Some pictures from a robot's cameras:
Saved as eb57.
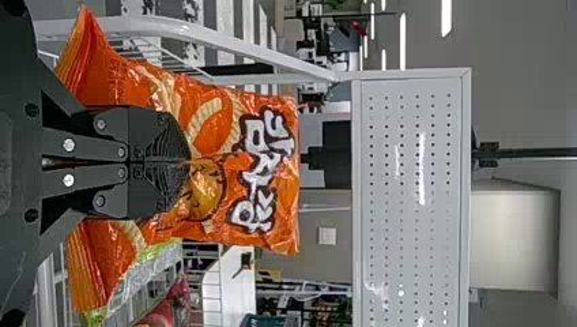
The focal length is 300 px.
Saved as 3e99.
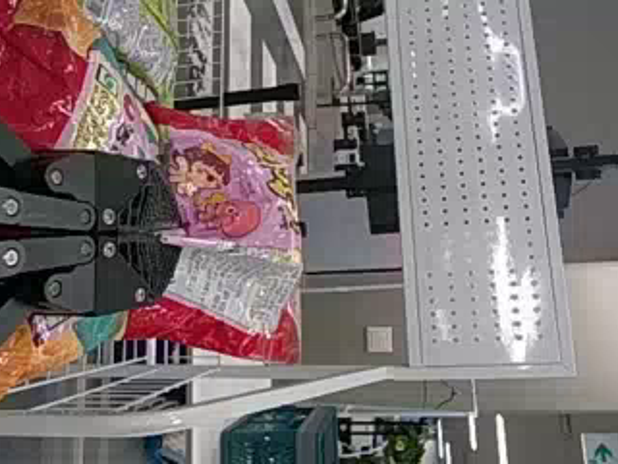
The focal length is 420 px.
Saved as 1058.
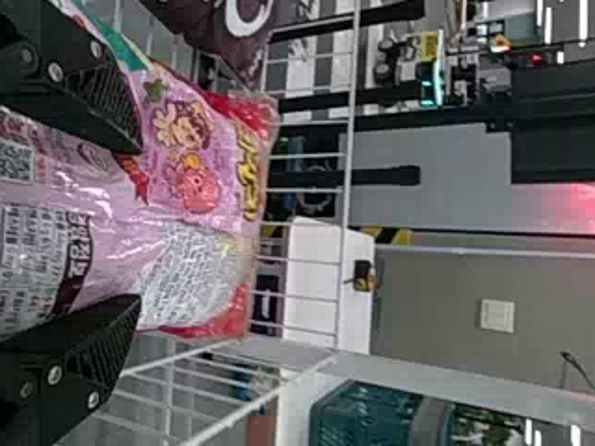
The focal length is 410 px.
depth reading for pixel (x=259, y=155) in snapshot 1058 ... 0.270 m
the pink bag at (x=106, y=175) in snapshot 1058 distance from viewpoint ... 0.153 m
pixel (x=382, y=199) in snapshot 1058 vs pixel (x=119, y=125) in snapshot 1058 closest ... pixel (x=119, y=125) in snapshot 1058
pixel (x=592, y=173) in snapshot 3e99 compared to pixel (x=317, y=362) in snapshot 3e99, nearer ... pixel (x=592, y=173) in snapshot 3e99
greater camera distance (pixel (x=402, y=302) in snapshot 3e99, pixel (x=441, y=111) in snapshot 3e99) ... pixel (x=402, y=302) in snapshot 3e99
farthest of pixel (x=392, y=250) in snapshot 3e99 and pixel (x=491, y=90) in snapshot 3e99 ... pixel (x=392, y=250) in snapshot 3e99
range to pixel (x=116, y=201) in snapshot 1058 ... 0.157 m
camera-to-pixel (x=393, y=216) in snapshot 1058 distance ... 1.885 m
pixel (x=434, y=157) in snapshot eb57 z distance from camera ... 0.488 m
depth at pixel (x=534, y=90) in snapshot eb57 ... 2.139 m
